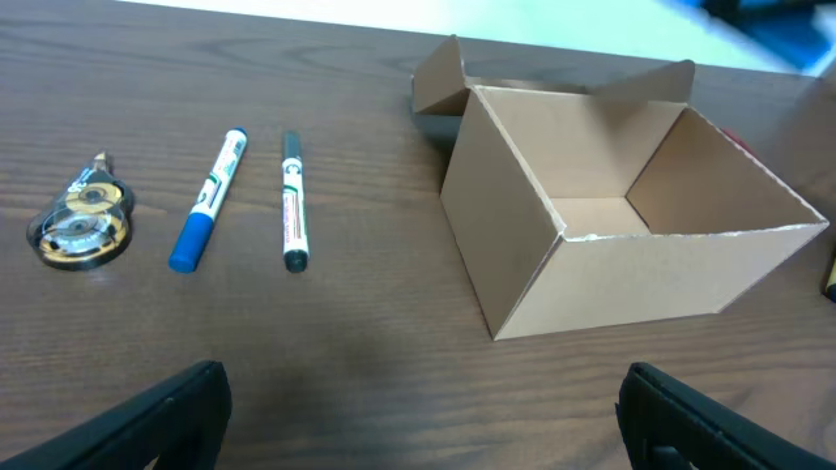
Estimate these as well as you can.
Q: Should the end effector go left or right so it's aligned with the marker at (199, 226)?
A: The side of the gripper that the marker at (199, 226) is on is the left.
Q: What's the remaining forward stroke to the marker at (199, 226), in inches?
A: In the pointing direction, the distance still to close between the jaws and the marker at (199, 226) is 6.7 inches.
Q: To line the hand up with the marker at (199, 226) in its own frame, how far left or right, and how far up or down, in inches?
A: To line the gripper up with the marker at (199, 226) in its own frame, it should move 5.5 inches to the left and 1.5 inches down.
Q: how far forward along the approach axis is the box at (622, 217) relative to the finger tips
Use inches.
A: In the gripper's forward direction, the gap from the tips to the box at (622, 217) measures 10.8 inches.
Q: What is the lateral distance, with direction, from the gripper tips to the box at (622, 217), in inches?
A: Lining my fingers up with the box at (622, 217) takes a sideways move of 7.1 inches to the right.
